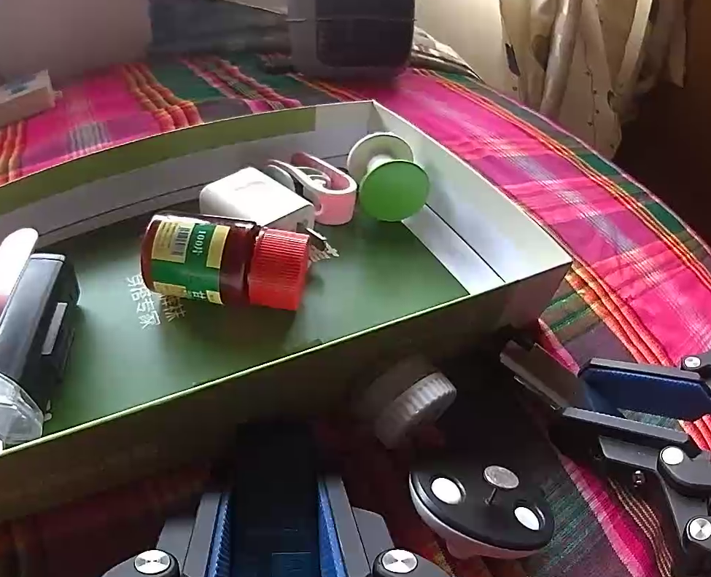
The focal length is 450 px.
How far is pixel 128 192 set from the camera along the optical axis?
0.197m

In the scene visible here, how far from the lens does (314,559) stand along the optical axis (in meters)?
0.094

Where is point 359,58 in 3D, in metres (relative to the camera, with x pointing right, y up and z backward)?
(0.012, 0.208, -0.370)

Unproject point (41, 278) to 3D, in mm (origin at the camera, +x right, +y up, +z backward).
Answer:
(-105, 7, -127)

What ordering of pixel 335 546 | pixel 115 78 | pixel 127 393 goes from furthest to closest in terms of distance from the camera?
pixel 115 78 → pixel 127 393 → pixel 335 546

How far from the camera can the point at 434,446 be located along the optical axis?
0.137 metres

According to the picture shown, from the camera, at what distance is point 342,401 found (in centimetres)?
13.6

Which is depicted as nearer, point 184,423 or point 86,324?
point 184,423

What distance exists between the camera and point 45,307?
0.119 m

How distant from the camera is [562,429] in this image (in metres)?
0.139

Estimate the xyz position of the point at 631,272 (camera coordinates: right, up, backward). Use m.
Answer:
(0.168, 0.016, -0.235)

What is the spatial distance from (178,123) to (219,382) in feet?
0.814

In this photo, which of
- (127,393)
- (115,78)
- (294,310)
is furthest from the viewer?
(115,78)

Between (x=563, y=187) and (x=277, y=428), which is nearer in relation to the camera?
(x=277, y=428)

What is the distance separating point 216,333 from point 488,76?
0.612 metres

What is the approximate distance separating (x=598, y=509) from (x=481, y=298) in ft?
0.281

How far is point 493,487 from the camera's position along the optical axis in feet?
0.342

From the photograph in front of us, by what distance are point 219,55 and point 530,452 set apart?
0.474m

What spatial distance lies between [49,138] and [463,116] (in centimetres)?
32.9

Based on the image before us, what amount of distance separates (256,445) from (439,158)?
6.44 inches

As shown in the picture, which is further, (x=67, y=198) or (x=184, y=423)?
(x=67, y=198)

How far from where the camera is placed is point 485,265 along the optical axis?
0.207 metres

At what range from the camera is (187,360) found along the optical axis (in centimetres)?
14.3
